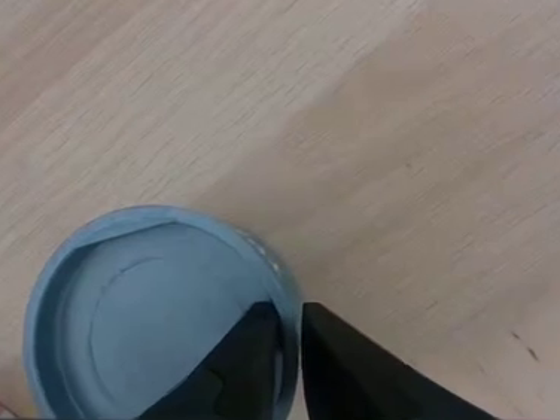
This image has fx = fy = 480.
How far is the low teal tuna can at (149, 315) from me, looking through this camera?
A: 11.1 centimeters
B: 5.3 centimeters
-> A
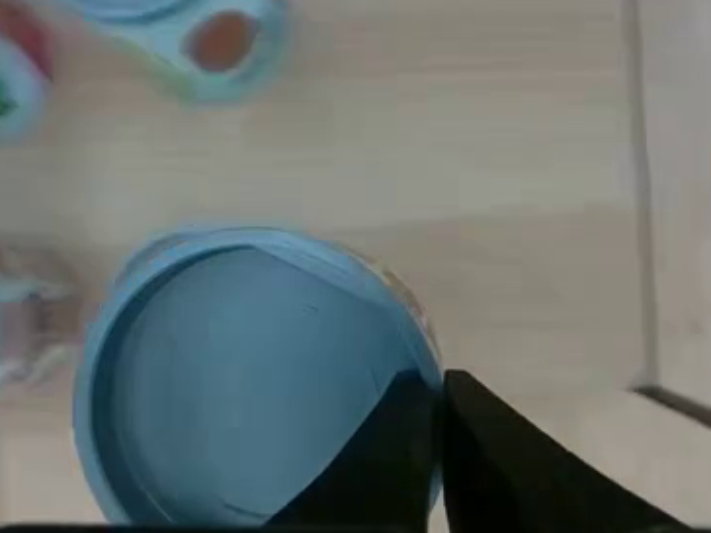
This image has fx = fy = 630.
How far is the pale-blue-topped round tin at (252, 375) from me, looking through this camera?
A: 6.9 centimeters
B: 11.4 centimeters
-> B
